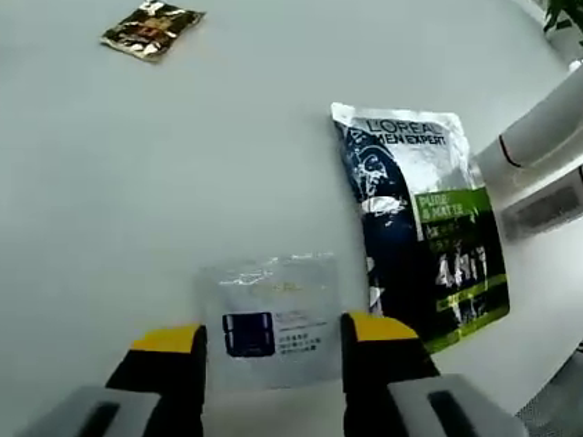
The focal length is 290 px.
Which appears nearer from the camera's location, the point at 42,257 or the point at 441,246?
the point at 42,257

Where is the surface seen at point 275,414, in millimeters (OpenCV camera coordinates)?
(-5, 102, 127)

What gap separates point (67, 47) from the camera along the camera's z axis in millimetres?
153

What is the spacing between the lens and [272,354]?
0.125 m

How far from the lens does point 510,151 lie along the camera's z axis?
0.161 m

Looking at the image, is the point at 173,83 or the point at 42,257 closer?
the point at 42,257

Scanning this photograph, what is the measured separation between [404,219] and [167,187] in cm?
13.6

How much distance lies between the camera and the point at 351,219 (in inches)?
6.46

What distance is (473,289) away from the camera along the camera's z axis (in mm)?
164

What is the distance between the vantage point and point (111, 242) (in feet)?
0.430

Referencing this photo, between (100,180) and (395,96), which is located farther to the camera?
(395,96)

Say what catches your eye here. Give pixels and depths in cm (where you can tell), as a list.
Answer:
- white tube [567,108]
- small clear sachet [270,321]
- gold sachet [152,28]: 17.4 cm
- white round table [90,199]: 13.4 cm

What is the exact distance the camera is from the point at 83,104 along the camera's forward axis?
14.6 centimetres

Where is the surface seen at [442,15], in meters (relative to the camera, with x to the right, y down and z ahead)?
(0.213, -0.258, 0.281)

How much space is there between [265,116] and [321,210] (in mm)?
67

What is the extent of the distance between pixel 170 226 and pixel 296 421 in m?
0.124

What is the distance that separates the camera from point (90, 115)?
145 millimetres

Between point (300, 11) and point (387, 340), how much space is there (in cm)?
25.5
